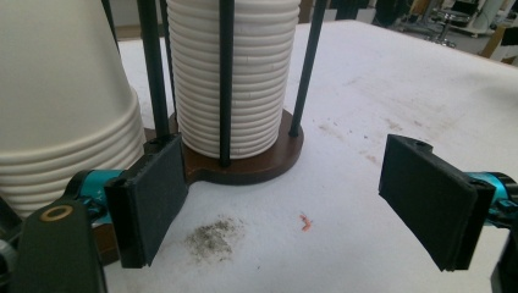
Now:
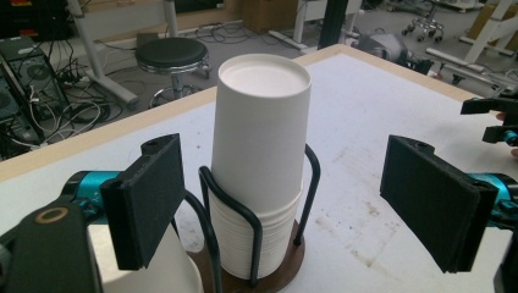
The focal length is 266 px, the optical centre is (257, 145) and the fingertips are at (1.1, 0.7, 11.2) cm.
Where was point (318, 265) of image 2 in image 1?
[320, 164]
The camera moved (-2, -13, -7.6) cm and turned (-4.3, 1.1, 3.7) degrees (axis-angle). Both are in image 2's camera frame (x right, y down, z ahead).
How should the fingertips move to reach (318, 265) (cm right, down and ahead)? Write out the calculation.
In image 1: (320, 164)
Lens distortion: small
With the camera's turn undone = (320, 164) rotated by (4.3, -1.1, -3.7) degrees = (315, 140)
Shift in y = 140 - 265 = -125 px
Pixels from centre = 140 - 145 = -5 px
Depth = (focal length × move down - pixels from centre × move ahead) / shift = (266 × (-13) - (-5) × (-7.6)) / (-125) = (-3458 - 38) / (-125) = -3496 / (-125) = 28.0 cm
Right of the camera ≈ 6.4 cm
Down from the camera ≈ 12.8 cm
From the fingertips = (right, down, depth) - fingertips = (6.4, 12.8, 28.0) - (1.1, 0.7, 11.2) = (5.3, 12.1, 16.8) cm
Between the fingers? no
